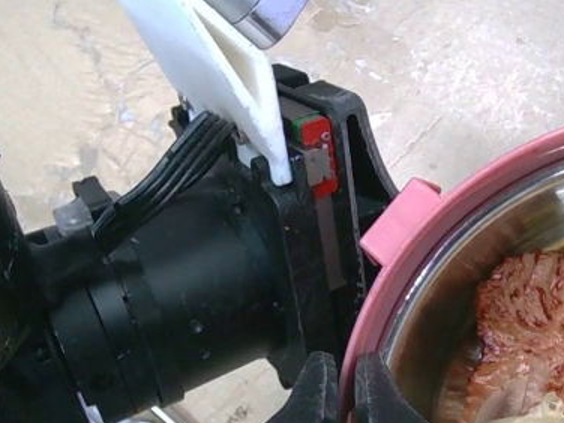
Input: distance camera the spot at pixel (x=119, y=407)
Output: 6.5 inches
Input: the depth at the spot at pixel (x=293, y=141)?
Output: 6.3 inches
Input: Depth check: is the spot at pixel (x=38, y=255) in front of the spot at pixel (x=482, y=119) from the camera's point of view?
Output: yes
